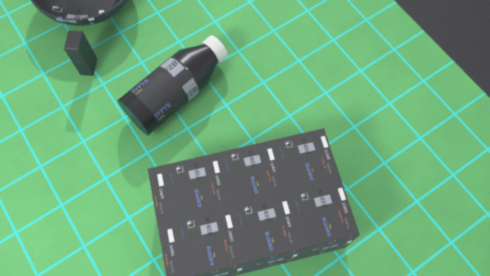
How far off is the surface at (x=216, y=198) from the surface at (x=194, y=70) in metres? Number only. 0.148
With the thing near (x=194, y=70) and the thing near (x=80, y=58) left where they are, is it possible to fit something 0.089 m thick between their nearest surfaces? no
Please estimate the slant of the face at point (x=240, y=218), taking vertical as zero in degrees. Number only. 90
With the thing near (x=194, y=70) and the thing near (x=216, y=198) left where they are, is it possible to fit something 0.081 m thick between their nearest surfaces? no
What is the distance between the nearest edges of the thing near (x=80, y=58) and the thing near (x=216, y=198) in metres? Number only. 0.159
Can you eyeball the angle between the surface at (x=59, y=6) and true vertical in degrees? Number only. 56
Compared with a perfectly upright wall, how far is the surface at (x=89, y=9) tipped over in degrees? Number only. 90
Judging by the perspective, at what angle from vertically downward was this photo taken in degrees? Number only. 22
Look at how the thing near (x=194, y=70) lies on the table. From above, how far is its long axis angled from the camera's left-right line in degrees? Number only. 45
